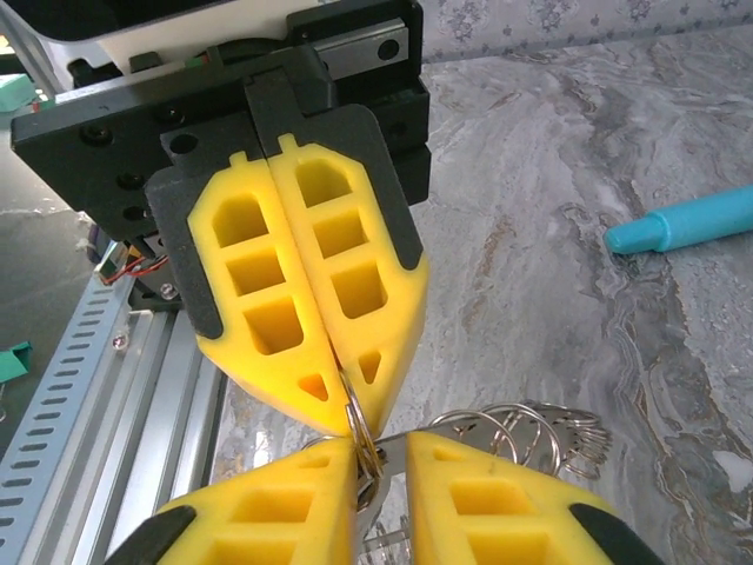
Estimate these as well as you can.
**Question:** How far is the teal pen from the end of the gripper fingers?
**Answer:** 33.8 cm

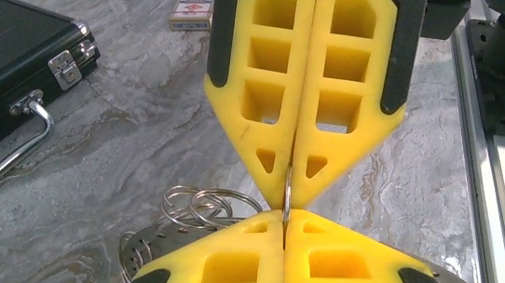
**Question:** How far is the metal handle from the end of the gripper fingers?
**Answer:** 37.0 cm

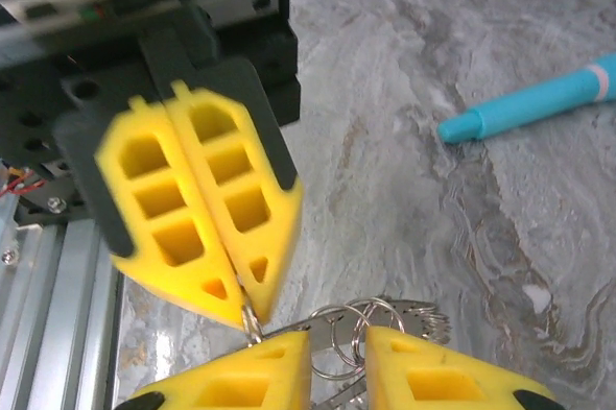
**Question:** How far is the teal pen from the end of the gripper fingers?
**Answer:** 43.2 cm

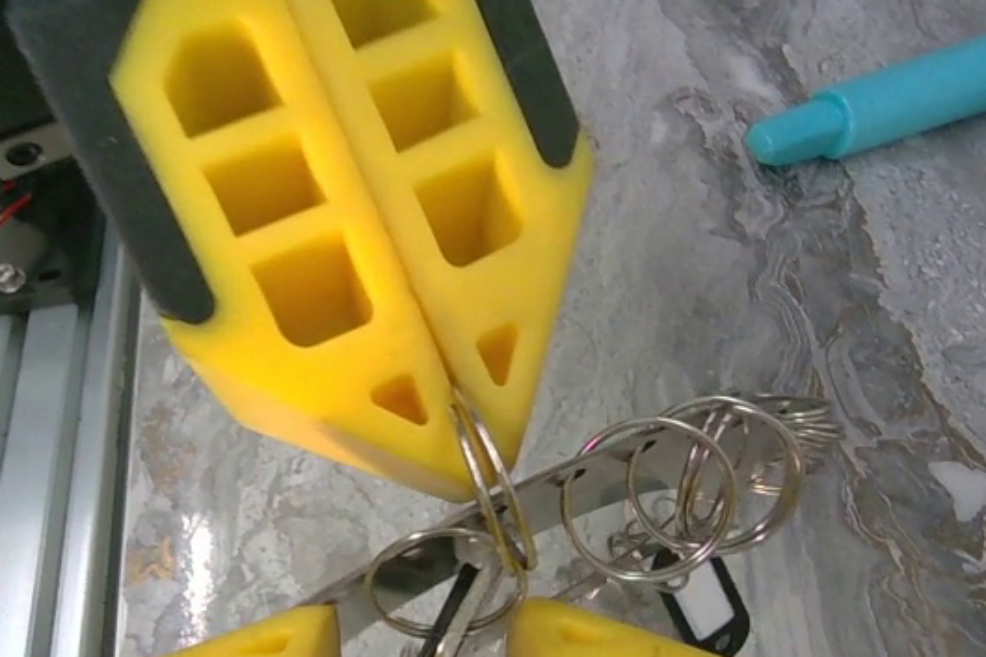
**Question:** How far is the teal pen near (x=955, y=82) from the end of the gripper fingers?
**Answer:** 35.9 cm

